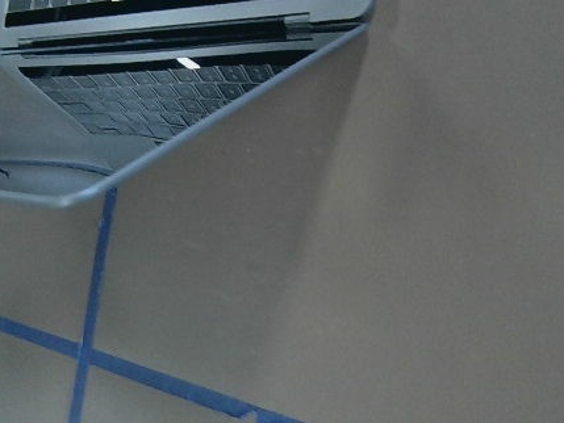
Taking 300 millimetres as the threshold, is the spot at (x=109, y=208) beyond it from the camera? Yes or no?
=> Yes.
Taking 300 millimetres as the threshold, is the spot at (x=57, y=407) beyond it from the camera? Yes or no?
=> Yes.
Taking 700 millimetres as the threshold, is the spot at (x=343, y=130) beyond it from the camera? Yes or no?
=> No.
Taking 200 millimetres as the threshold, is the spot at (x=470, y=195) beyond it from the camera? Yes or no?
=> Yes.
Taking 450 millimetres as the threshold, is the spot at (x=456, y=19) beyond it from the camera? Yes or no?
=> No.
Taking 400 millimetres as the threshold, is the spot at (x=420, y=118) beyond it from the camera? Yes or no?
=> No.
